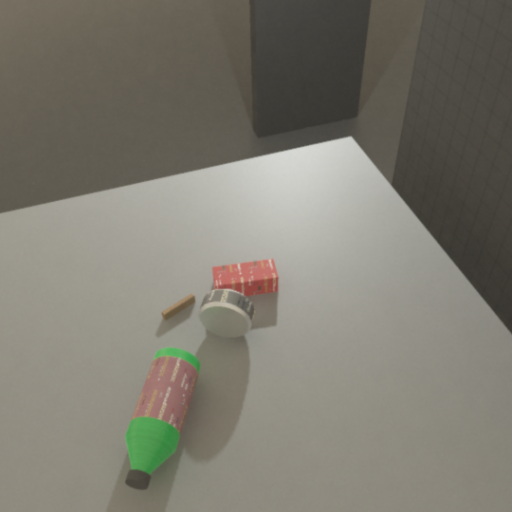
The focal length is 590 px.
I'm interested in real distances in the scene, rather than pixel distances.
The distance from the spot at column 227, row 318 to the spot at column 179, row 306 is 10.9 cm.
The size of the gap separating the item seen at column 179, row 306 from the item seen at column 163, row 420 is 9.8 cm.
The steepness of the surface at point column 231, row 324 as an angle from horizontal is 90°.
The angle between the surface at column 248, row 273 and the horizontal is 0°.
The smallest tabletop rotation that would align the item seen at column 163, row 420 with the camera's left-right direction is 79°.
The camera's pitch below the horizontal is 45°.
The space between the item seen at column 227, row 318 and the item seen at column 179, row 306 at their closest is 4.5 cm.
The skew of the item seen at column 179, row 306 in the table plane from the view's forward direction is 51°.
